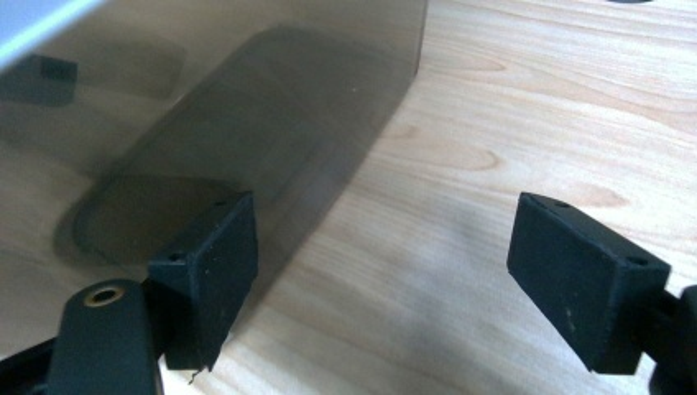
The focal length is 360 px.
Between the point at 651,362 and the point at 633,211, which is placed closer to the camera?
the point at 651,362

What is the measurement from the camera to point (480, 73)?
0.20 metres

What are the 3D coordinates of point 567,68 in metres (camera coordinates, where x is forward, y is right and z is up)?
(0.188, 0.117, 0.068)

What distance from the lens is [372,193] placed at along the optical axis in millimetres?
164

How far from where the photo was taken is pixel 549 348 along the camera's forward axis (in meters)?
0.12

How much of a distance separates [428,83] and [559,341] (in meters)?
0.14

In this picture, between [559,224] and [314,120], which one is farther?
[314,120]

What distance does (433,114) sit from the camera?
18.4 centimetres

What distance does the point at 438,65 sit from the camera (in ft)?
0.67

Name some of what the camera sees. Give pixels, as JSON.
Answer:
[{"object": "box wall", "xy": [206, 99]}]

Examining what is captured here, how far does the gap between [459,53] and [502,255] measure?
0.12 m

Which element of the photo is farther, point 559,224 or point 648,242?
point 648,242

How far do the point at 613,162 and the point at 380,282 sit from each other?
0.12 m

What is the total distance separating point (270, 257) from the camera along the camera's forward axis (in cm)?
14.4

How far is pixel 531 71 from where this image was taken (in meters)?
0.19

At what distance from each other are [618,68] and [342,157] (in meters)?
0.15

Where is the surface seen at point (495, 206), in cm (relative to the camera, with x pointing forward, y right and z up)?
(15.2, 6.3, -0.4)

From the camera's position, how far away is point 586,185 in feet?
0.49
